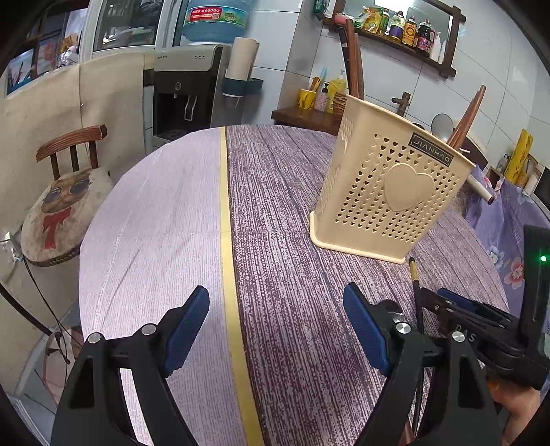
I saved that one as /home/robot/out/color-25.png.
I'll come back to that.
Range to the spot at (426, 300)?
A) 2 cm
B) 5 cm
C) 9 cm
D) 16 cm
D
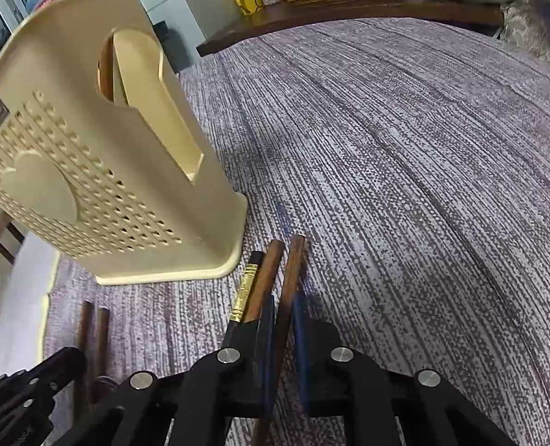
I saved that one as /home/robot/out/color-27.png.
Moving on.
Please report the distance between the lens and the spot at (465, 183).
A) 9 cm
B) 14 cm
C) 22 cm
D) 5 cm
B
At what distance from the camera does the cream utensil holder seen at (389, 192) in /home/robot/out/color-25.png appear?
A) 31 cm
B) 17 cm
B
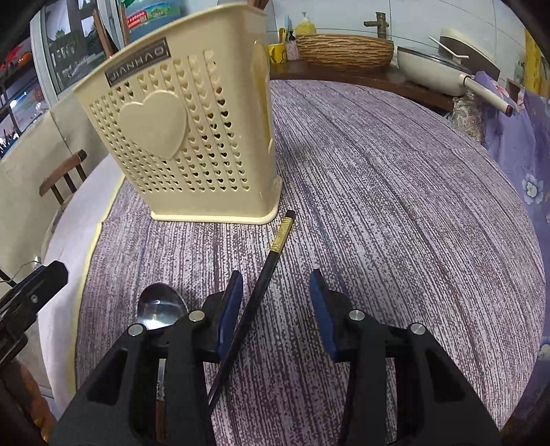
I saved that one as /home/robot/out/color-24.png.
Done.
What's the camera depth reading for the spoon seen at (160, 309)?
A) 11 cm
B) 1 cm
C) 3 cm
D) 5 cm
A
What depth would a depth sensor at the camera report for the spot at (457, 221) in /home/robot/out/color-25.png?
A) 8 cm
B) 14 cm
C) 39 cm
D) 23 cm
C
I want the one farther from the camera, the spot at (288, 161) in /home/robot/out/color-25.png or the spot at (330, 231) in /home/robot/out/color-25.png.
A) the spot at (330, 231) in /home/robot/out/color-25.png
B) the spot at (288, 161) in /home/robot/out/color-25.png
B
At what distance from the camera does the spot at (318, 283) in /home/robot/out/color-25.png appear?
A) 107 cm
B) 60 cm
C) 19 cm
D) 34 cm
C
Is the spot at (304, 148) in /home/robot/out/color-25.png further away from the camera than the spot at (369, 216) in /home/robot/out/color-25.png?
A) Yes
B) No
A
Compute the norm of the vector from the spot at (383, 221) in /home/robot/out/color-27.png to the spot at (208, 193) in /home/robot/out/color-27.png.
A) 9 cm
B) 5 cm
A
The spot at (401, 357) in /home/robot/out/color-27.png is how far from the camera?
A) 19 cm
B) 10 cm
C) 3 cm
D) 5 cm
B
